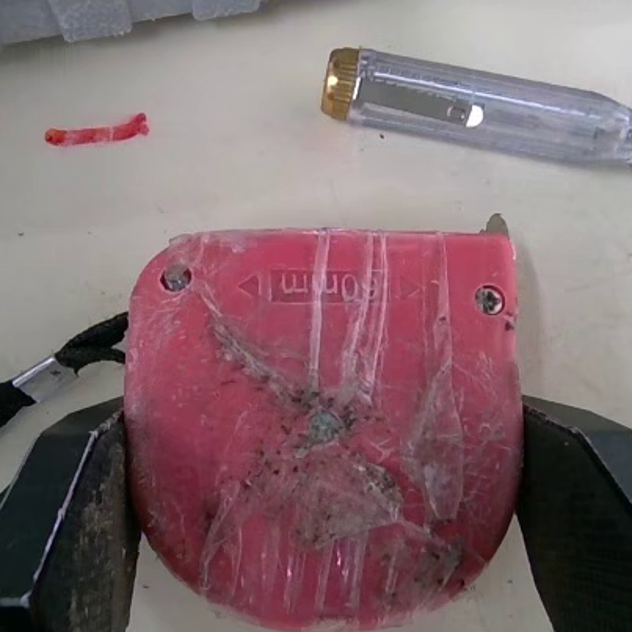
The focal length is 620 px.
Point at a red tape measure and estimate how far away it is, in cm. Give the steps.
Position in the image: (322, 472)
Edges: (323, 229), (323, 626)
Size in the image = 626 - 229 = 397 px
True size ≈ 5.5 cm
Distance from the camera = focal length · true size / size in the image = 620 · 5.5 / 397 = 8.6 cm
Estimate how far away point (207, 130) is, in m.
0.13
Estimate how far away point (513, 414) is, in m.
0.09
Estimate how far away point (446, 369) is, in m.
0.09
